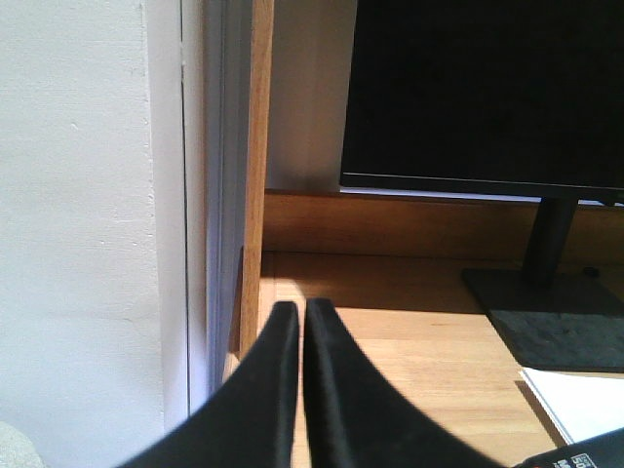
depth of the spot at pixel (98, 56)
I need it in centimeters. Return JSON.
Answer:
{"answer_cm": 31.8}
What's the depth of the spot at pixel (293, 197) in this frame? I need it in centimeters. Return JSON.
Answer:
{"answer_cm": 61.8}
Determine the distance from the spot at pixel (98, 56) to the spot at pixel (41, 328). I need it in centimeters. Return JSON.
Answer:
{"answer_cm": 22.5}
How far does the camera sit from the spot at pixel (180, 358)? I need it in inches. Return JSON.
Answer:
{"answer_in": 18.0}
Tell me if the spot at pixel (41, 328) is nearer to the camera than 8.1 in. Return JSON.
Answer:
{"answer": false}
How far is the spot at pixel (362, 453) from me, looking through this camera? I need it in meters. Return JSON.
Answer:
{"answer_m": 0.060}
